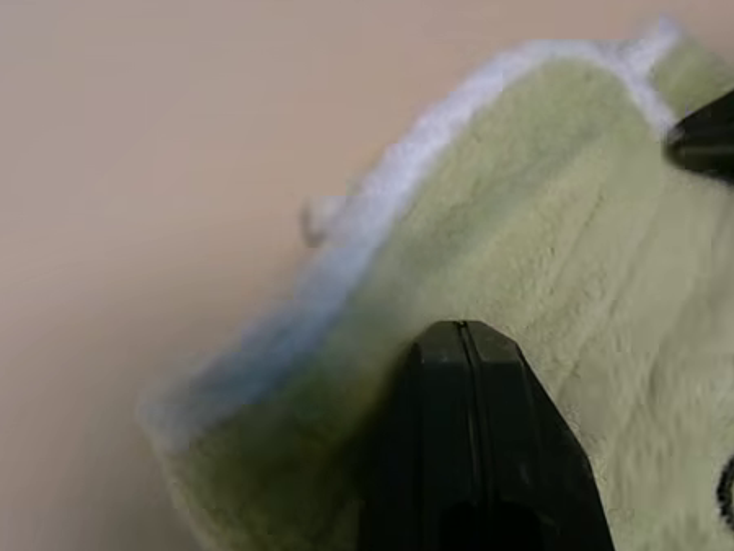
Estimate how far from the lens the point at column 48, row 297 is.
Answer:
About 161 mm
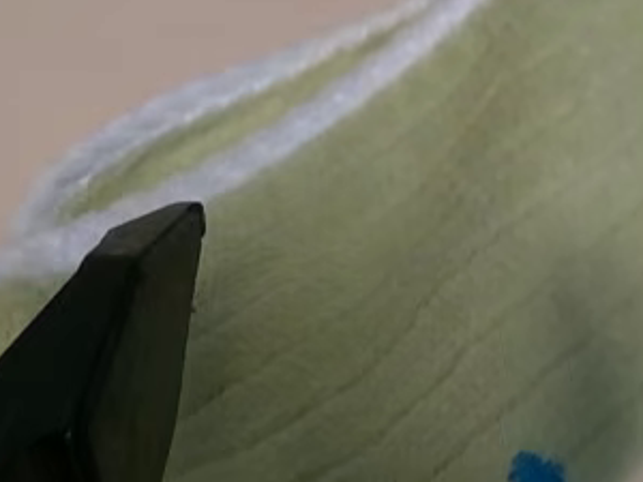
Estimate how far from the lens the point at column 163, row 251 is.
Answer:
About 107 mm
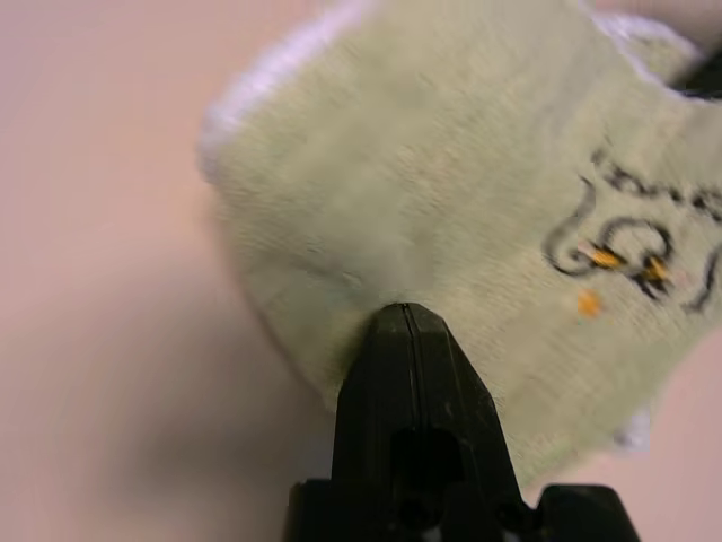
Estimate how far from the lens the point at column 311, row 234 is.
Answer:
About 112 mm
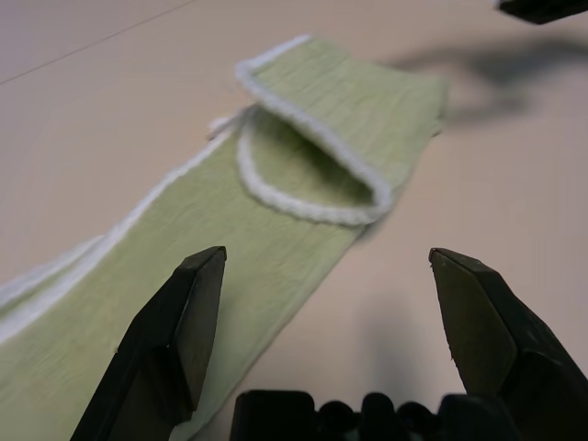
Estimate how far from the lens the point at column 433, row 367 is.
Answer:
About 159 mm
